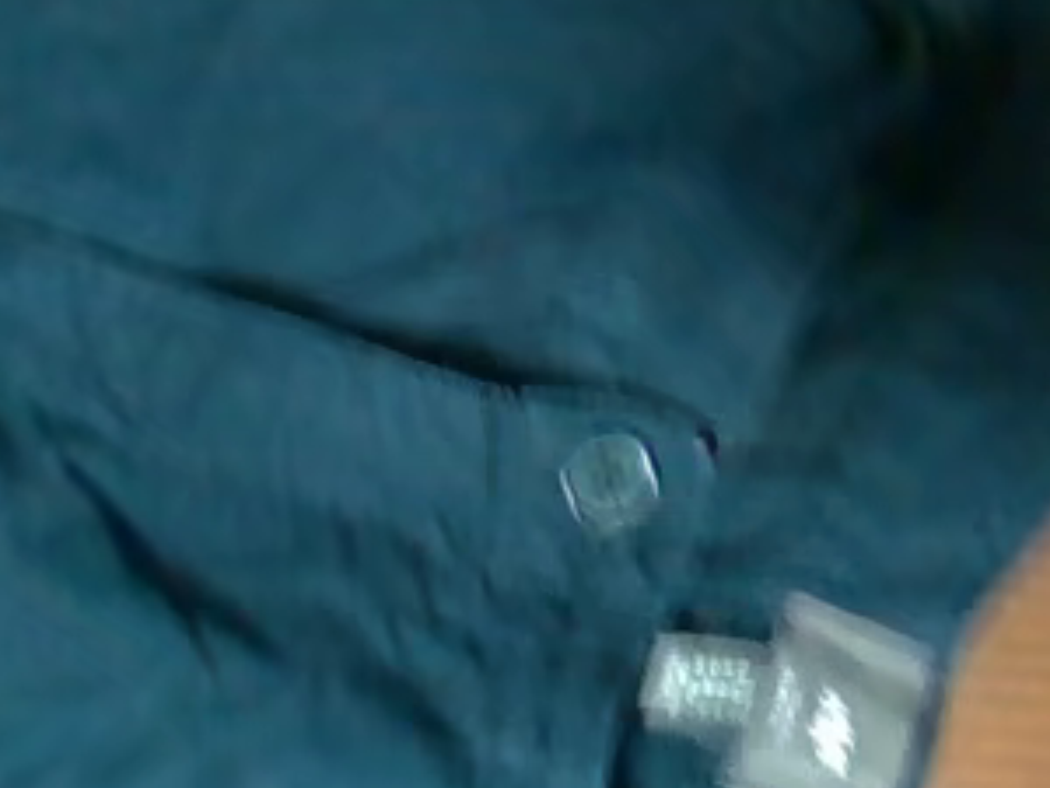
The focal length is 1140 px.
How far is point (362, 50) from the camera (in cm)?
24.1
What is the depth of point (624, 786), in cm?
22.8
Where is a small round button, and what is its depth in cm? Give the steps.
Pixel: (607, 478)
Edge pixels: (598, 435), (622, 530)
Size in pixels = sqrt((622 - 598)**2 + (530 - 435)**2) = 98 px
True size ~ 2.0 cm
Distance = focal length * true size / size in pixels = 1140 * 2.0 / 98 = 23.3 cm
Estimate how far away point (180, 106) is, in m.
0.253
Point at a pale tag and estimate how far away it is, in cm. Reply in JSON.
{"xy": [792, 709], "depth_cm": 21.7}
